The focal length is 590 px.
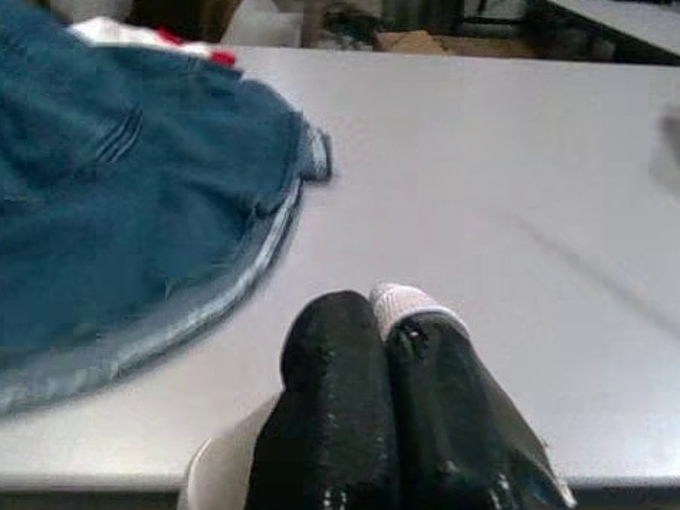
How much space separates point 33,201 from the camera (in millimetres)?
321

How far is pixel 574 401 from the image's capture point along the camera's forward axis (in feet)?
0.874

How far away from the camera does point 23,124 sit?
342 millimetres

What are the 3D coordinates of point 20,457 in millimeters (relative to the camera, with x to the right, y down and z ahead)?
(-118, 75, 212)

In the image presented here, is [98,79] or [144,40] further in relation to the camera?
[144,40]

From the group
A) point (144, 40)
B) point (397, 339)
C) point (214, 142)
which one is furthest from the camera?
point (144, 40)

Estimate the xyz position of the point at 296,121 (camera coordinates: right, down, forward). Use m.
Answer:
(-0.034, -0.103, 0.462)

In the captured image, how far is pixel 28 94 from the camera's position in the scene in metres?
0.354

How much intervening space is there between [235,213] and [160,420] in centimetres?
15.9

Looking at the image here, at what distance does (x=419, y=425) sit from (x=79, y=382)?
0.214 metres

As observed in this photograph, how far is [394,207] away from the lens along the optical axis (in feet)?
1.371

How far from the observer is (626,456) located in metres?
0.241

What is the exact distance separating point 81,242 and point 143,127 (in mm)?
123

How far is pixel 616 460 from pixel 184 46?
605 mm

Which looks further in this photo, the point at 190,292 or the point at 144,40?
the point at 144,40

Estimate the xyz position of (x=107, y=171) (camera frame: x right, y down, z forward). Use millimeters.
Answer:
(-145, -51, 364)

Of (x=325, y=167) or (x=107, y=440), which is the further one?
(x=325, y=167)

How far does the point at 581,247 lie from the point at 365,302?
0.334m

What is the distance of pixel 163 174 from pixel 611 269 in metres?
0.289

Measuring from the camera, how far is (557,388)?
0.895ft

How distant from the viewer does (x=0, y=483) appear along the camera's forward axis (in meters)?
0.204

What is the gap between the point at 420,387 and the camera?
6.8cm

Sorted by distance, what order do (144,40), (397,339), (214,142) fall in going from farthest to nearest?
(144,40) > (214,142) > (397,339)
